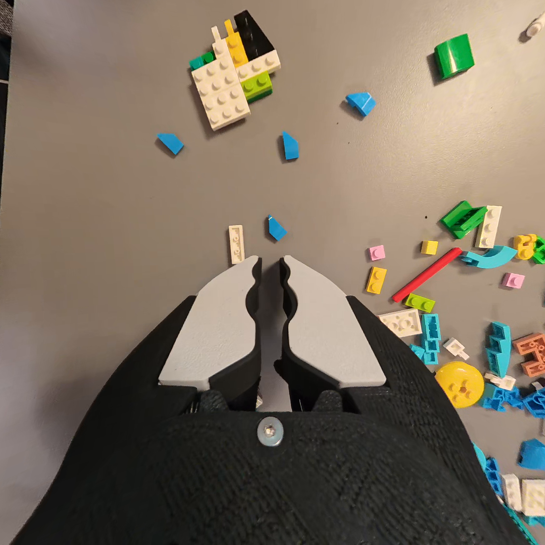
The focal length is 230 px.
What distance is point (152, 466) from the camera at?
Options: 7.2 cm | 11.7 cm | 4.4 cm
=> 4.4 cm
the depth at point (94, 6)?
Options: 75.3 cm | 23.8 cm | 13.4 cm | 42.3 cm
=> 13.4 cm
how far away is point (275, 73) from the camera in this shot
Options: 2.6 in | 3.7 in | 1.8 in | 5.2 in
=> 5.2 in
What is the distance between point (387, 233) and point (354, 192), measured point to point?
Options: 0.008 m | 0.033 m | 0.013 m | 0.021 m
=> 0.033 m
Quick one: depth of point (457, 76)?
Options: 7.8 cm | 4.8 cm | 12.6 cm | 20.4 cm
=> 12.6 cm
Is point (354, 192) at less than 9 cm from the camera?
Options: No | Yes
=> No
